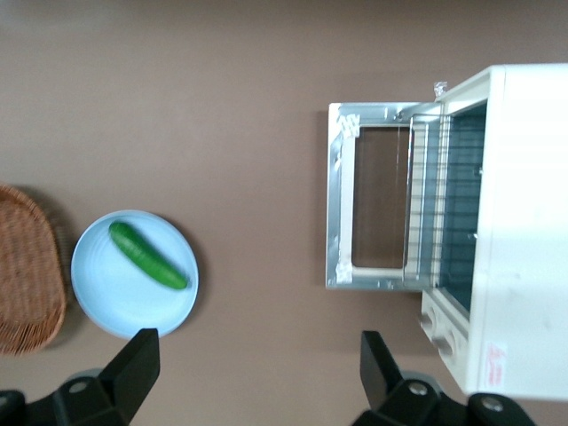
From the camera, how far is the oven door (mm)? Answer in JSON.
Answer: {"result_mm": 568}
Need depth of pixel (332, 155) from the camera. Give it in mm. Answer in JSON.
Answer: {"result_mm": 526}
